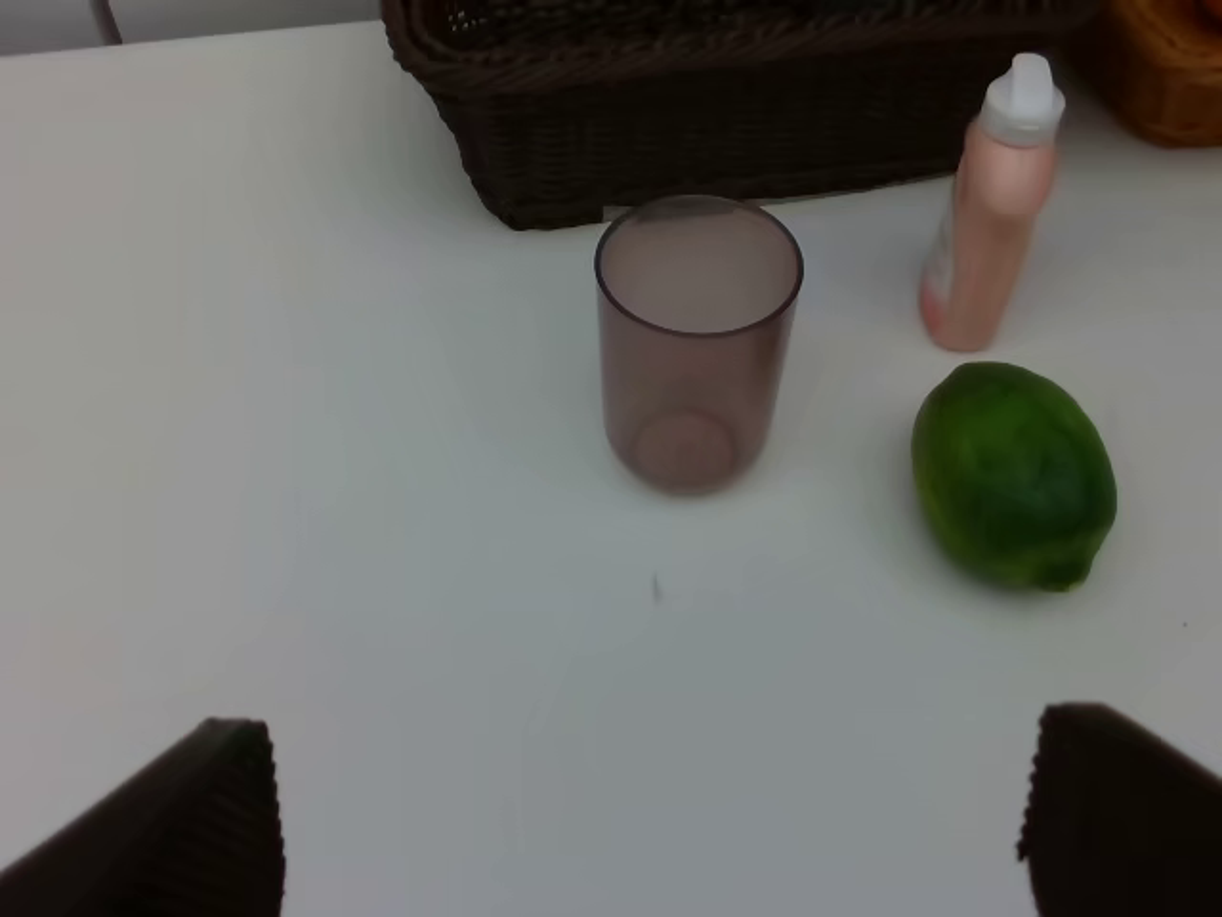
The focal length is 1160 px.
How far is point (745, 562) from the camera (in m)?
0.445
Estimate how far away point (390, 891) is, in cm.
36.6
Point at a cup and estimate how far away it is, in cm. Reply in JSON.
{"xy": [695, 342], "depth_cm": 39.0}
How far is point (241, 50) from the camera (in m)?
0.671
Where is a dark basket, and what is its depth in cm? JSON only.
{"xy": [728, 136], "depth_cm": 52.5}
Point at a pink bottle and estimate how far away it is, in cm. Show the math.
Position in the image: (995, 213)
Edge pixels: (948, 350), (1041, 55)
Apparent size = √((1041 - 948)² + (350 - 55)²) = 309 px
Actual size ≈ 12.9 cm
Distance from the camera = focal length · actual size / apparent size = 1160 · 12.9 / 309 = 48.4 cm
